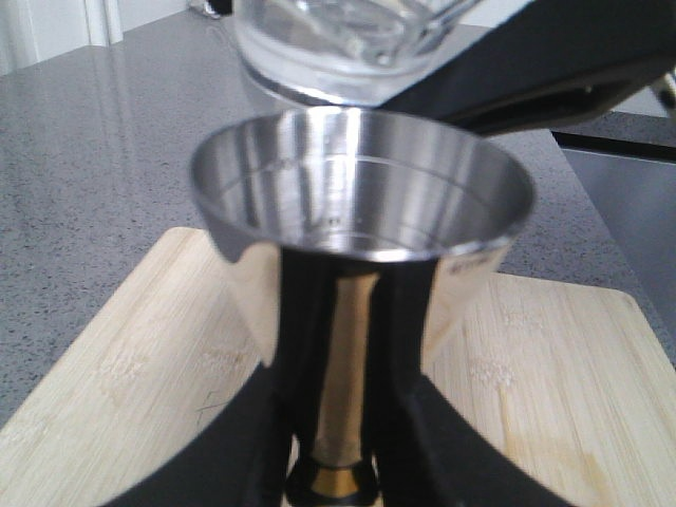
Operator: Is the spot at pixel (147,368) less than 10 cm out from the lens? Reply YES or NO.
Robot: NO.
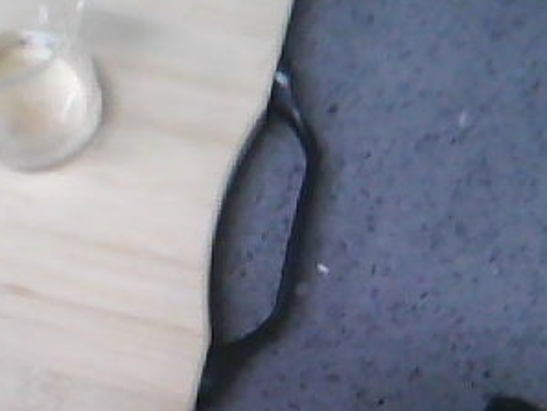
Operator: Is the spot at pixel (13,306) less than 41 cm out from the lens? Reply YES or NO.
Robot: YES.
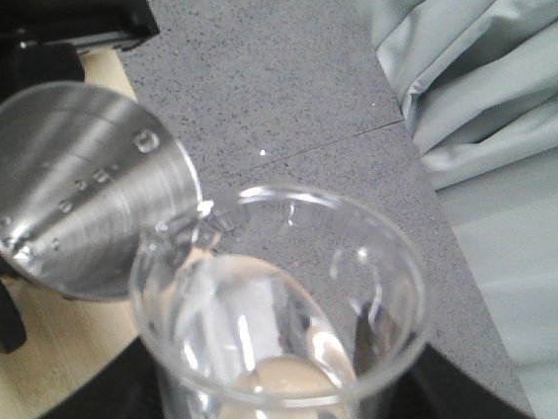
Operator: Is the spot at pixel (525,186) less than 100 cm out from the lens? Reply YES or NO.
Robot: YES.
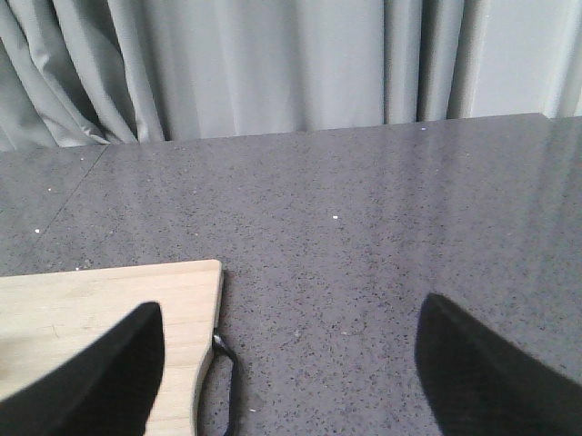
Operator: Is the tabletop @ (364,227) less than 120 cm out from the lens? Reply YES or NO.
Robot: YES.
